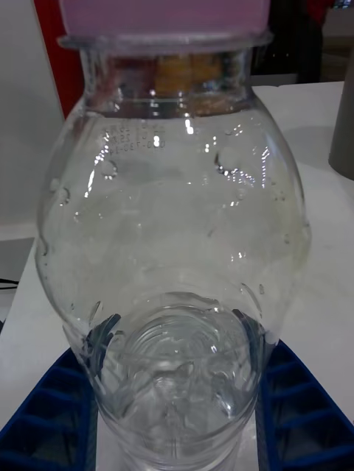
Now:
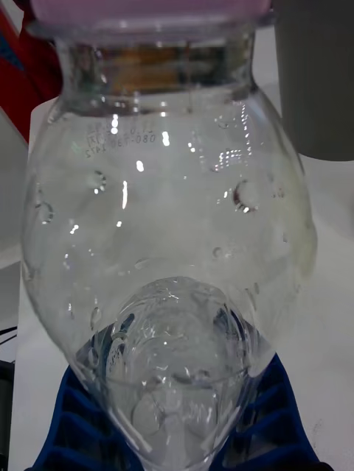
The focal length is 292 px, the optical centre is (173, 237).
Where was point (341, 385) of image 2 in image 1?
out of view
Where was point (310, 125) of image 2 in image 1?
out of view
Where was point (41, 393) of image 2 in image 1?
[46, 308]
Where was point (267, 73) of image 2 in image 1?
[313, 119]
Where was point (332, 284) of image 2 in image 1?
out of view
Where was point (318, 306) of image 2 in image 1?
out of view
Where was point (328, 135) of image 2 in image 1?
out of view
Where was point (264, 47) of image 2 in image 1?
[311, 102]
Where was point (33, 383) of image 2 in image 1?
[39, 298]
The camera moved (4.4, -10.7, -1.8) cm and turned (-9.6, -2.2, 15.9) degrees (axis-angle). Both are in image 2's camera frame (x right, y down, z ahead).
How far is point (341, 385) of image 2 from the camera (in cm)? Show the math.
Match in image 1: out of view, so can't triangulate
Estimated depth ≈ 22.5 cm
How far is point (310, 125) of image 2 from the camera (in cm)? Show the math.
Match in image 1: out of view, so can't triangulate
Estimated depth ≈ 35.7 cm
